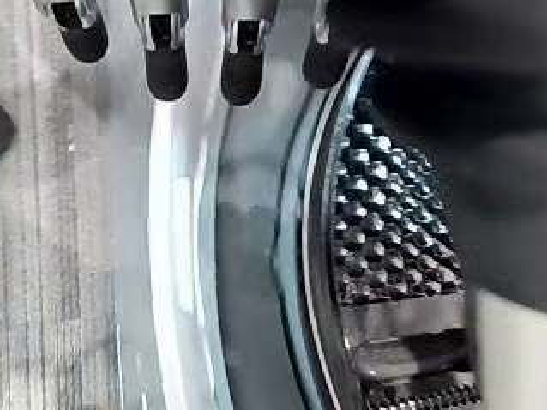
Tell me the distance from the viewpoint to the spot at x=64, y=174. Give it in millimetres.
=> 570 millimetres.
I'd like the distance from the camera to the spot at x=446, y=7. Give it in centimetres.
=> 6.4 centimetres.
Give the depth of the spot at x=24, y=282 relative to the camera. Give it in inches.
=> 22.2 inches.
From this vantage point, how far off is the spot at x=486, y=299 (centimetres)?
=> 9.5 centimetres.
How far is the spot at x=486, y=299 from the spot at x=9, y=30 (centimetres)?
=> 57.5 centimetres.
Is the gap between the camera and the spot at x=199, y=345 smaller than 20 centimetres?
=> No.
